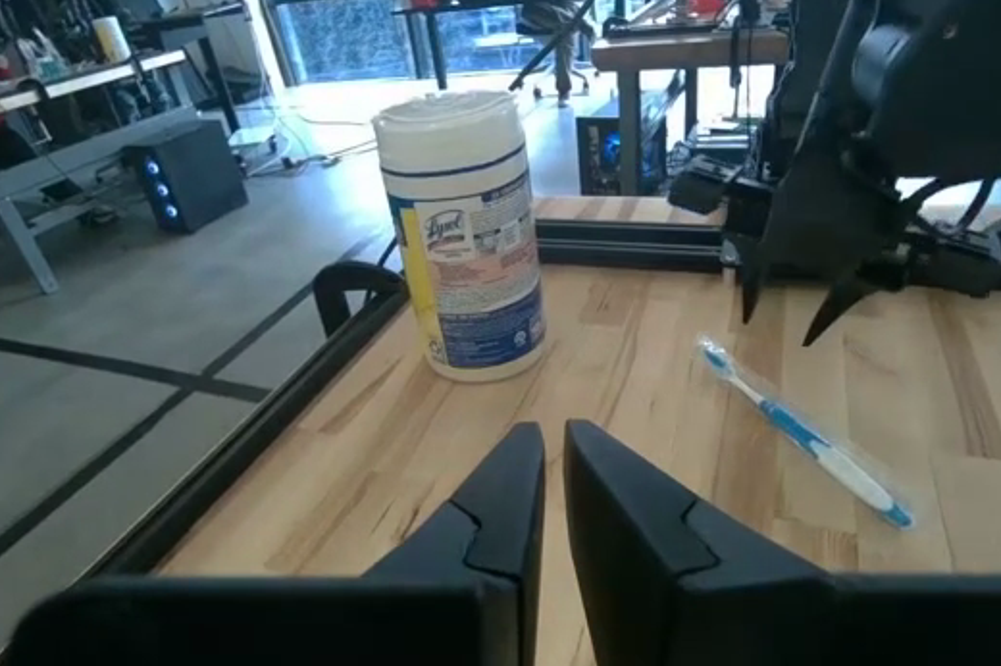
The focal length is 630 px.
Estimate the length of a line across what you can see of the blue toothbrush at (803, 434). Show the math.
Actual span ≈ 18.9 cm
Edge pixels: (699, 345), (911, 526)
Apparent span = √((911 - 699)² + (526 - 345)²) = 279 px
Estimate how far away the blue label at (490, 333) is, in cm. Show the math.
Actual span ≈ 8.0 cm
Edge pixels: (446, 347), (541, 317)
Apparent span = √((541 - 446)² + (347 - 317)²) = 100 px
Distance = focal length · actual span / apparent span = 630 · 8.0 / 100 = 50.4 cm
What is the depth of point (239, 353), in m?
2.255
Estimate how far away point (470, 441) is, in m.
0.453
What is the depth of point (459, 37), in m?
4.513
